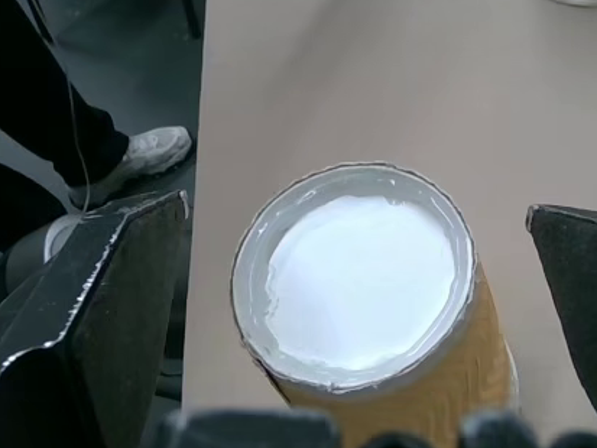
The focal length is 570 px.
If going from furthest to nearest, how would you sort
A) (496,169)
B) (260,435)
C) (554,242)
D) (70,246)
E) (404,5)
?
(404,5)
(496,169)
(554,242)
(70,246)
(260,435)

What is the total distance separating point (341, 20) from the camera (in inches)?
11.10

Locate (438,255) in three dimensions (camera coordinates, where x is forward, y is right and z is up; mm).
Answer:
(118, 29, -6)

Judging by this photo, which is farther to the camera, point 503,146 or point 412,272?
point 503,146

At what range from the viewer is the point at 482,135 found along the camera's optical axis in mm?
226

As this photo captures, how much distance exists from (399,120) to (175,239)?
158 millimetres

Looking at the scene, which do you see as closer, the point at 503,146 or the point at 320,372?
the point at 320,372

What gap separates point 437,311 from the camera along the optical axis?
110mm

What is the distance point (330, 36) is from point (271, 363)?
0.20 metres

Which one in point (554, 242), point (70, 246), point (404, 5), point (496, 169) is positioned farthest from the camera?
point (404, 5)

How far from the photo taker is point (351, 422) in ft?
0.37

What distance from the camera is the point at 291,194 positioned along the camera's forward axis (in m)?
0.13

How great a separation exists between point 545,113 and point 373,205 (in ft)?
0.43

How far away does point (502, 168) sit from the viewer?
8.47 inches

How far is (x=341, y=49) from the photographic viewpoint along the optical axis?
27.1cm

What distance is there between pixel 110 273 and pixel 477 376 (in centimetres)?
8.4

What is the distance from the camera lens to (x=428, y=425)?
0.387 ft

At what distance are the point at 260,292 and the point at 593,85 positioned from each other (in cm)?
17.6

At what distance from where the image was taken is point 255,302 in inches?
4.80

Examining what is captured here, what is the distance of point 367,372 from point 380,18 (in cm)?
21.4

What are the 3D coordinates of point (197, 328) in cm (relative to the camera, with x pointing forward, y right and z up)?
(21.2, -3.6, -3.8)

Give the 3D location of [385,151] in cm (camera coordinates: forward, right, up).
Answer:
(23.4, 3.6, 3.0)
